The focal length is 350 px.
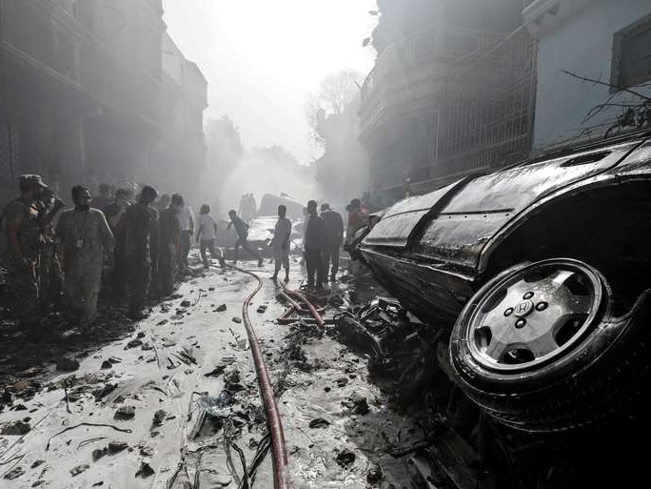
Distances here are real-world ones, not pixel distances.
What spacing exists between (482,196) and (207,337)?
376 cm

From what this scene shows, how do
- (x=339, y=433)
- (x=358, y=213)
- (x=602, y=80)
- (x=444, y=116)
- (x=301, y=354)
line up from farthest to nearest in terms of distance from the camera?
1. (x=444, y=116)
2. (x=358, y=213)
3. (x=602, y=80)
4. (x=301, y=354)
5. (x=339, y=433)

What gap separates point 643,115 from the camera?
14.6ft

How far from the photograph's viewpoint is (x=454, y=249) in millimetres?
2153

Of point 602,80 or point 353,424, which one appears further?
point 602,80

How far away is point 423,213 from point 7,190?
1056cm

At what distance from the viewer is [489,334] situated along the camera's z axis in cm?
152

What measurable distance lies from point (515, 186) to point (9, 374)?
4694 millimetres

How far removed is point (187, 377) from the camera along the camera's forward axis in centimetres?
339

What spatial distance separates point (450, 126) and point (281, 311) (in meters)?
8.18

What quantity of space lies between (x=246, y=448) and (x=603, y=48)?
26.1ft

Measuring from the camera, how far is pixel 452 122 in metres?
10.6

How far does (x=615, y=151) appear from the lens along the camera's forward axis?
1.70 metres

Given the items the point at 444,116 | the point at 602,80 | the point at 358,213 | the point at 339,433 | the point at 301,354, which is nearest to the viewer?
the point at 339,433

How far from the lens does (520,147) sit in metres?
7.75

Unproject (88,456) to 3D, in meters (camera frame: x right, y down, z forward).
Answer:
(-1.51, 1.35, 2.22)

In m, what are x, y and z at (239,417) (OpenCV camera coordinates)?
(-0.66, 1.34, 2.68)

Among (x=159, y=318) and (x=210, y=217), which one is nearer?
(x=159, y=318)

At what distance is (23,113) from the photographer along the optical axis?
32.4ft

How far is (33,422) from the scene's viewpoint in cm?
258

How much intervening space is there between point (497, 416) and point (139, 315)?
5411mm

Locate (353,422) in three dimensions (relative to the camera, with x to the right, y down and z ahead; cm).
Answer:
(22, 138, 269)
